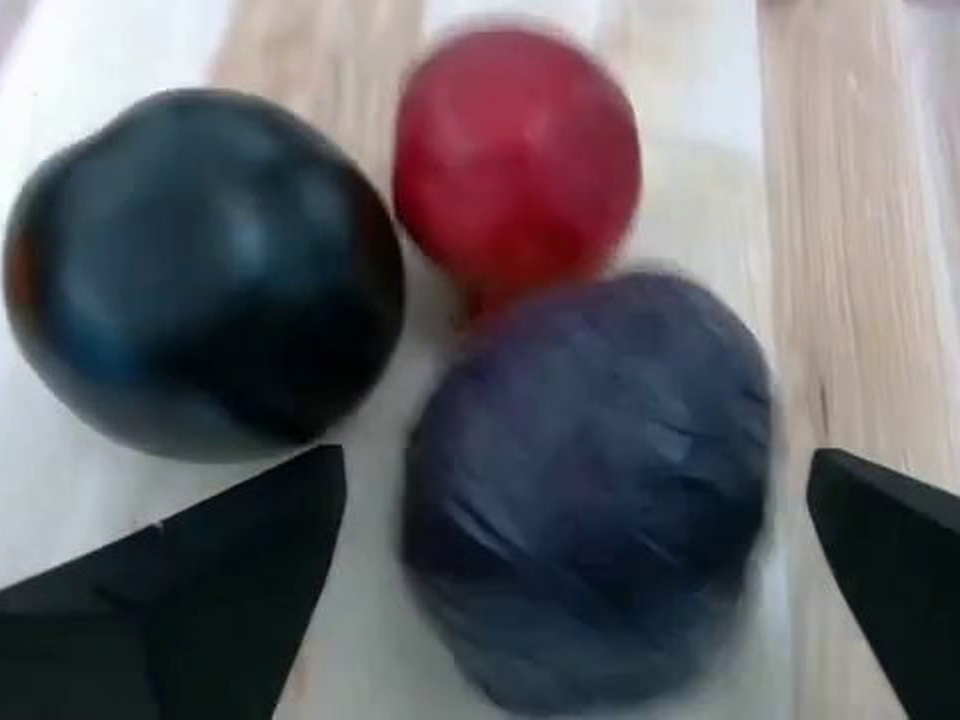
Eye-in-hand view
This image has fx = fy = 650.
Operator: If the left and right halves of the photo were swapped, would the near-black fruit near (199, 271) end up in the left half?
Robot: no
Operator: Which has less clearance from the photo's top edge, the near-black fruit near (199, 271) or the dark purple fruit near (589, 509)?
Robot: the near-black fruit
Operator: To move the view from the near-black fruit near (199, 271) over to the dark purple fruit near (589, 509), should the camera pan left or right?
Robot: right
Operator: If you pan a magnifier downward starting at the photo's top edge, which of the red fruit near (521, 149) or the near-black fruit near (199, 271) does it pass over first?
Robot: the red fruit
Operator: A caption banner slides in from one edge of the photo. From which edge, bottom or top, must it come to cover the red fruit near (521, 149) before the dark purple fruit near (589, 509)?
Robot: top
